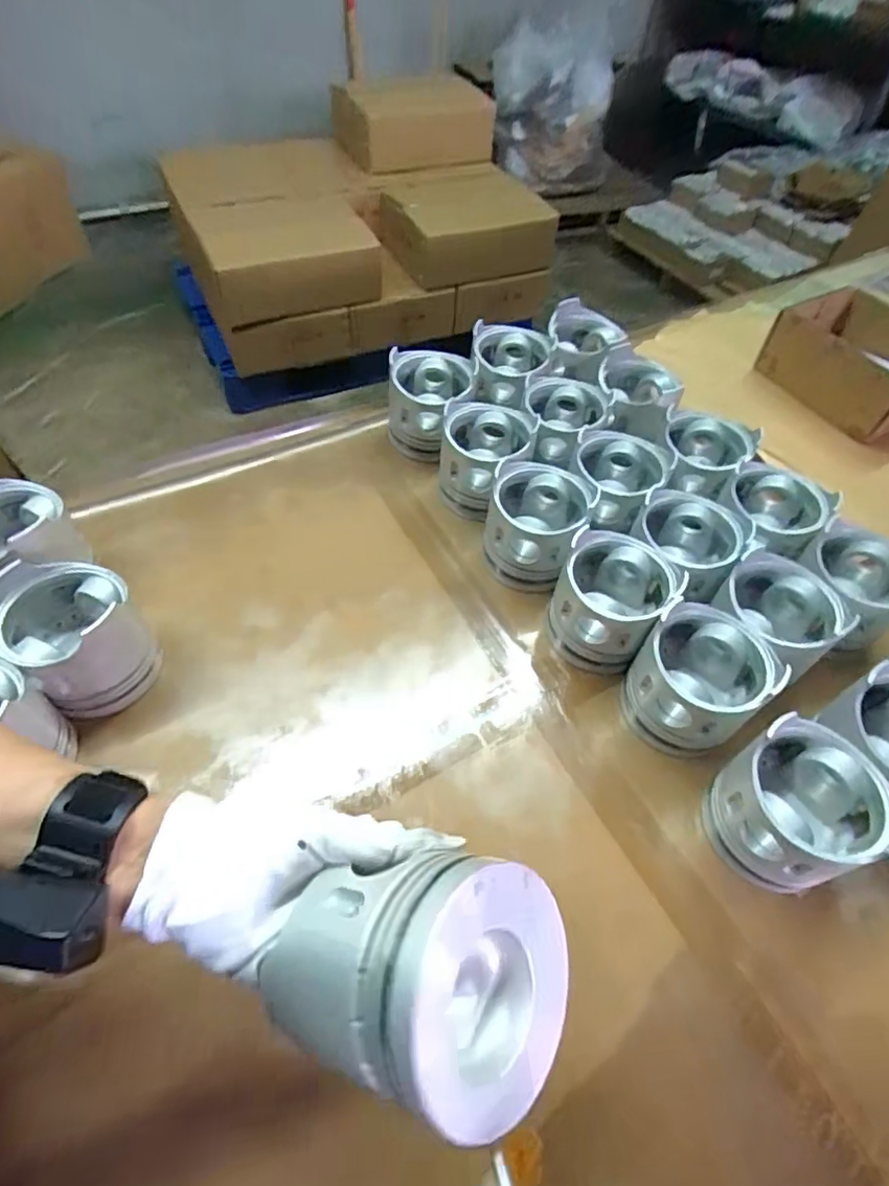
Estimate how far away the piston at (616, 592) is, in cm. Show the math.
Opposite edges: (650, 545), (561, 654)
True span ≈ 13.6 cm
Span in pixels = √((650 − 561)² + (654 − 545)²) = 141 px
Focal length ≈ 600 px
Depth = focal length × true span ÷ span in pixels = 600 × 13.6 ÷ 141 = 57.9 cm
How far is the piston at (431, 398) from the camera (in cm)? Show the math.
Opposite edges: (431, 349), (431, 461)
True span ≈ 14.1 cm
Span in pixels = 461 − 349 = 112 px
Depth = focal length × true span ÷ span in pixels = 600 × 14.1 ÷ 112 = 75.5 cm
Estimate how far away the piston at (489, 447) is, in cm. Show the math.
Opposite edges: (479, 402), (479, 518)
True span ≈ 13.5 cm
Span in pixels = 518 − 402 = 116 px
Depth = focal length × true span ÷ span in pixels = 600 × 13.5 ÷ 116 = 69.8 cm
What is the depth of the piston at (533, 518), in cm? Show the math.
Opposite edges: (554, 467), (513, 586)
True span ≈ 13.4 cm
Span in pixels = √((554 − 513)² + (586 − 467)²) = 126 px
Depth = focal length × true span ÷ span in pixels = 600 × 13.4 ÷ 126 = 63.8 cm
